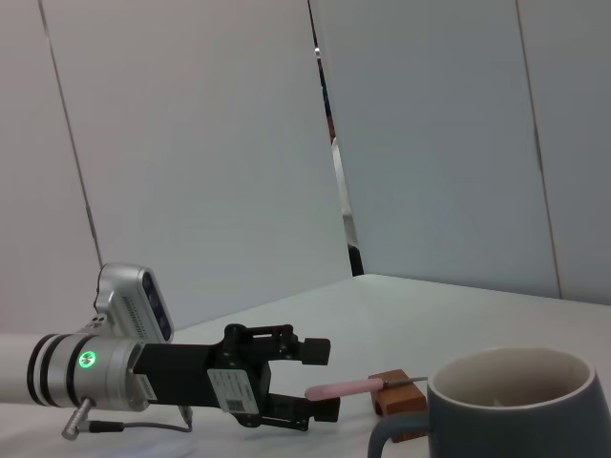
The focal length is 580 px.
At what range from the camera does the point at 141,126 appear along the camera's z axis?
851mm

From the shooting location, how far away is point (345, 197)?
1056 millimetres

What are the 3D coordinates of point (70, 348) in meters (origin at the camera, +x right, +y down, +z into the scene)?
(-0.177, 0.087, 0.428)

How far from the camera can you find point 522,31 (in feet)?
2.182

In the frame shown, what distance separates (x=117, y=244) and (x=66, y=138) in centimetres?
16.1

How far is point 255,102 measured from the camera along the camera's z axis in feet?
3.089

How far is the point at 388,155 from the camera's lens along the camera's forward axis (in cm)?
92.8

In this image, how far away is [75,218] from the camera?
0.807 meters

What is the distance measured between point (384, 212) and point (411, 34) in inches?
11.37

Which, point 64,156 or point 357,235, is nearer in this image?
point 64,156

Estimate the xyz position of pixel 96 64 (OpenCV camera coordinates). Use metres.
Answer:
(-0.302, -0.233, 0.819)

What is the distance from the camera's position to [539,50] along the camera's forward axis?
0.652m

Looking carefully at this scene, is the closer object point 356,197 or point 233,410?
point 233,410

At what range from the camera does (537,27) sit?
2.121 ft

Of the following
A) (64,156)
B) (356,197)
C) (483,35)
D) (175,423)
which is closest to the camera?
(175,423)

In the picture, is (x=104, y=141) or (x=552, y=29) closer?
(x=552, y=29)

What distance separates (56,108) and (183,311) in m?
0.339

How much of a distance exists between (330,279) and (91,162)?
1.428ft

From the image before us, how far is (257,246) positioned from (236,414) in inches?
20.30

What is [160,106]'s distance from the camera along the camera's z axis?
2.835 ft

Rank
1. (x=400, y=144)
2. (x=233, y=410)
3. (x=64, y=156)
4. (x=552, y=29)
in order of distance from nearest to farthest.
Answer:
(x=233, y=410)
(x=552, y=29)
(x=64, y=156)
(x=400, y=144)

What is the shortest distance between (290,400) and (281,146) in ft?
1.912

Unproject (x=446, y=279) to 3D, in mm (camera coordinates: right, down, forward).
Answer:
(202, 74, 872)
